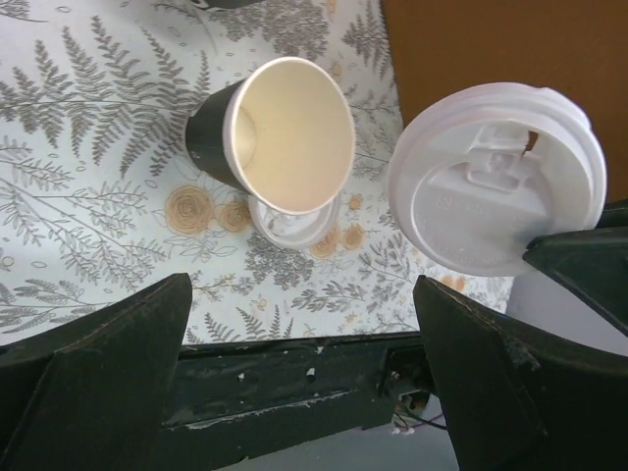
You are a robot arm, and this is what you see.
Distance from the jaw tips to the white plastic lid @ (476, 188) along the approach axis? A rough figure will do.
=> roughly 4 centimetres
Could you tell me how far to the left or right the white plastic lid @ (476, 188) is from the fingers? A rough figure will do.
=> right 7 centimetres
